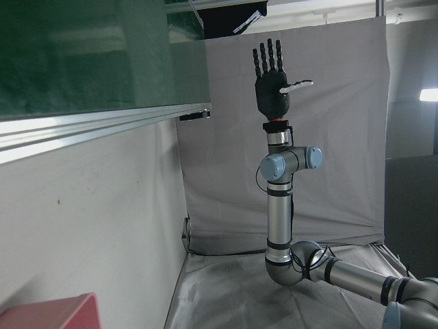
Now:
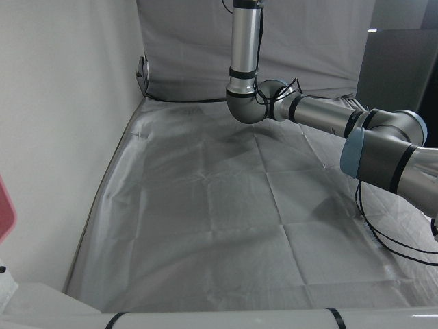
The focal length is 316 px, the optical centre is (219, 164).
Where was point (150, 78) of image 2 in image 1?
[192, 234]
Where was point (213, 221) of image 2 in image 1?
out of view
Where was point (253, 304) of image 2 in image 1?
out of view
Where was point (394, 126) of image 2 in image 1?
[427, 300]
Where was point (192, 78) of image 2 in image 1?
[229, 232]
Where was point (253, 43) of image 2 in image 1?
[286, 221]
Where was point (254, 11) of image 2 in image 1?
[286, 197]
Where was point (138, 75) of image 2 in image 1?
[183, 237]
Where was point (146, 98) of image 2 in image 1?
[189, 254]
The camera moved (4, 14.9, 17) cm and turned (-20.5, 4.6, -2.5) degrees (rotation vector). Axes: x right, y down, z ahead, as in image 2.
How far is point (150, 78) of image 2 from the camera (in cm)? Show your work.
Match in image 1: (192, 234)
Lens distortion: small
With the camera's turn undone = (192, 234) rotated by (20.5, -4.6, 2.5) degrees = (166, 118)
Parallax in y = 118 − 78 = 40 px
Pixels from centre = 118 − 164 = -46 px
Depth = (focal length × move down − pixels from centre × move ahead) / parallax = (316 × 14.9 − (-46) × 17) / 40 = (4708.4 − (-782)) / 40 = 5490.4 / 40 = 137.3 cm
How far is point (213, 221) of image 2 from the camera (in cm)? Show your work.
Match in image 1: out of view, so can't triangulate
Depth by eye ≈ 78.8 cm
